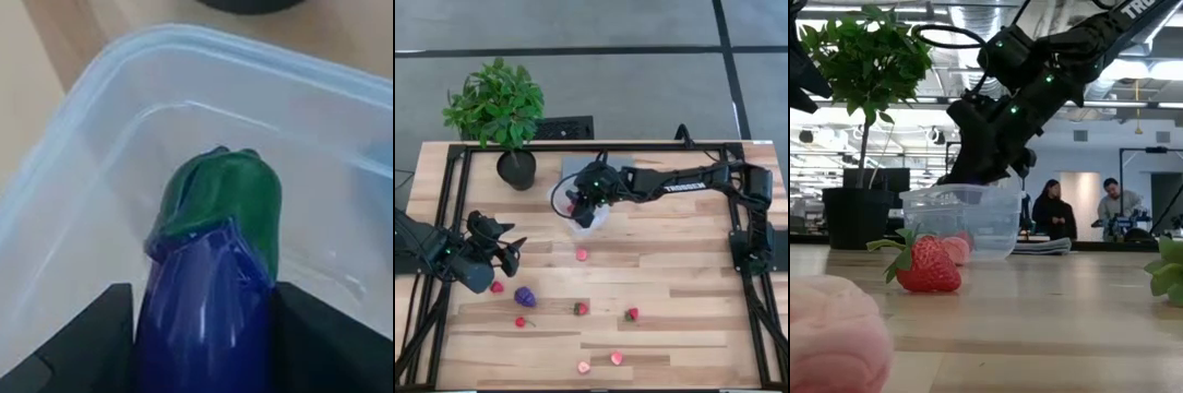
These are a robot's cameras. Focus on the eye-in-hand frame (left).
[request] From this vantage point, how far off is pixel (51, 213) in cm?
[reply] 14.7cm or so.
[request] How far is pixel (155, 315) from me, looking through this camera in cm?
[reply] Maybe 9.1cm.
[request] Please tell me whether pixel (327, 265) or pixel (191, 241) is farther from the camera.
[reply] The more distant is pixel (327, 265).
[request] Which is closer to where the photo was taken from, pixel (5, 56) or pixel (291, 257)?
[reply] The nearer one is pixel (291, 257).
